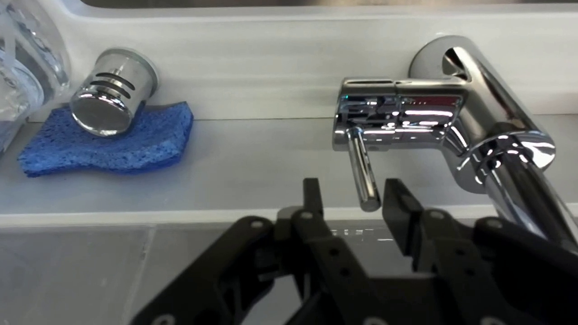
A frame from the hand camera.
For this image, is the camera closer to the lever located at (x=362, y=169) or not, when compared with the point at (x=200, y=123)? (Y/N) Y
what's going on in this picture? a black gripper is reaching toward the handle of a shiny chrome faucet, with a blue sponge and a small metal cap off to the left.
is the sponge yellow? no, it's blue.
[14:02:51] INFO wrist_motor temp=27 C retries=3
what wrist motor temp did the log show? the log showed 27 c.
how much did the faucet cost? can't tell from the photo
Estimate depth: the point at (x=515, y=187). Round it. Approx. 17 centimetres
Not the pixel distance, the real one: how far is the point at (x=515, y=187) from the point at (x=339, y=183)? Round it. Approx. 11 centimetres
